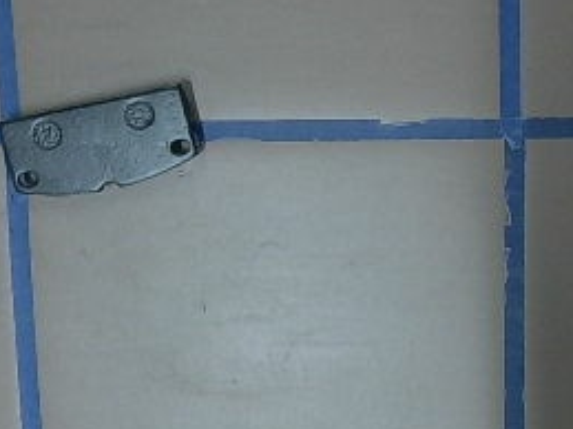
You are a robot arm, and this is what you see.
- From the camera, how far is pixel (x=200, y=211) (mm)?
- Roughly 506 mm.
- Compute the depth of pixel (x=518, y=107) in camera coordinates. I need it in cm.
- Roughly 47.5 cm.
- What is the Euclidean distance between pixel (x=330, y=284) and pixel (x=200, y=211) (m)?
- Roughly 0.072 m.
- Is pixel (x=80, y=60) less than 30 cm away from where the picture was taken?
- No.
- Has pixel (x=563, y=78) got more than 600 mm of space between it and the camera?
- No.
